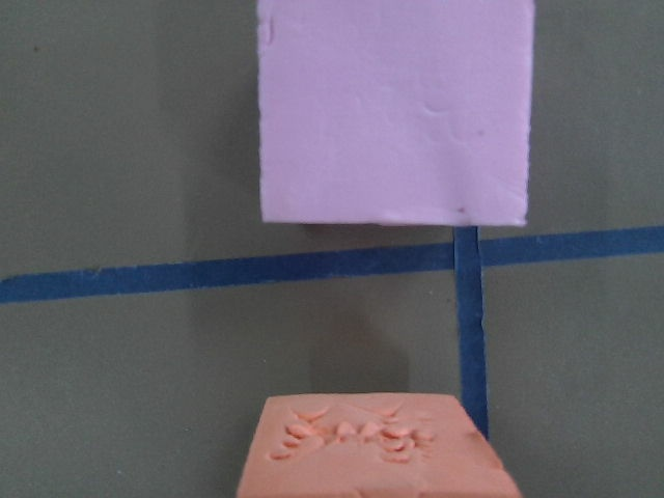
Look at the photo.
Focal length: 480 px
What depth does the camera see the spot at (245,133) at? 17 cm
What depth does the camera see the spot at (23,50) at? 16 cm
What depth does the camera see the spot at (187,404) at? 18 cm
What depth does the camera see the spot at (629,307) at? 18 cm
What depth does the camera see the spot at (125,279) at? 17 cm
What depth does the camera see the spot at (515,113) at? 11 cm
